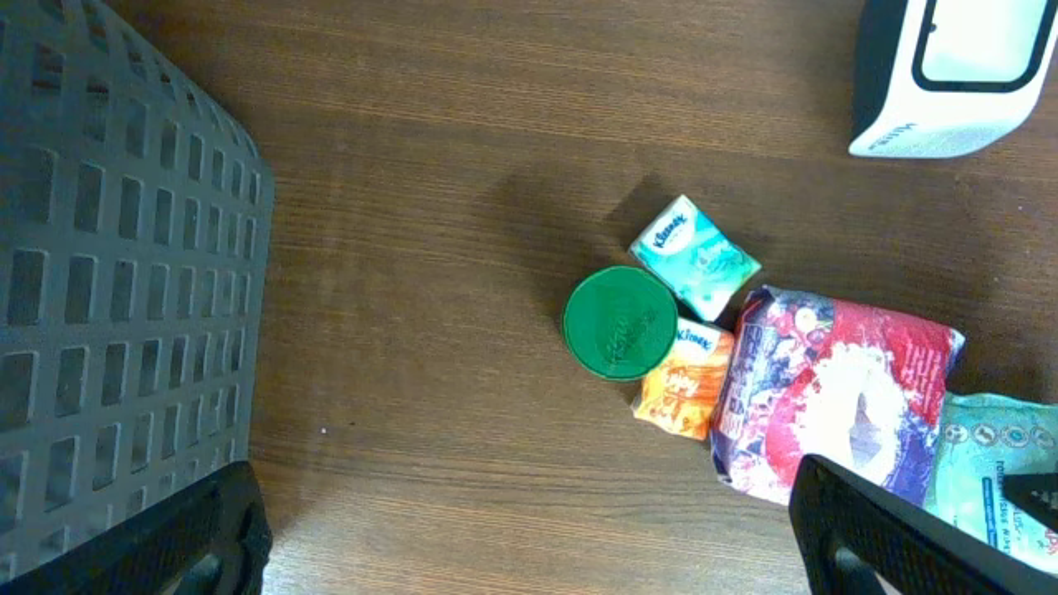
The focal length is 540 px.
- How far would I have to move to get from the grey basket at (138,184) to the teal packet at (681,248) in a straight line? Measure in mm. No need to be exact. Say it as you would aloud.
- three hundred six millimetres
